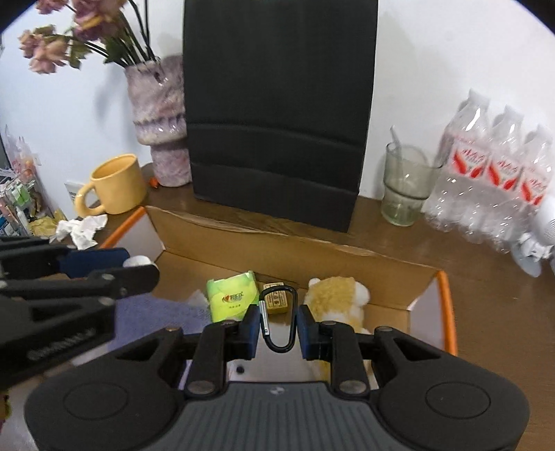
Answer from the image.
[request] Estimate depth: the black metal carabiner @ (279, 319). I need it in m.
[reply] 0.252 meters
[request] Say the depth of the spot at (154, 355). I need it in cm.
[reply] 6.7 centimeters
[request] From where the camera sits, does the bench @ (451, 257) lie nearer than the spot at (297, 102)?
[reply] no
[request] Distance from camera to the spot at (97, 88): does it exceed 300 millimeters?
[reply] yes
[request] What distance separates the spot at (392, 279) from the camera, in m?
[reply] 0.229 meters
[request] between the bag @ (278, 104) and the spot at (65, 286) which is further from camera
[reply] the bag @ (278, 104)
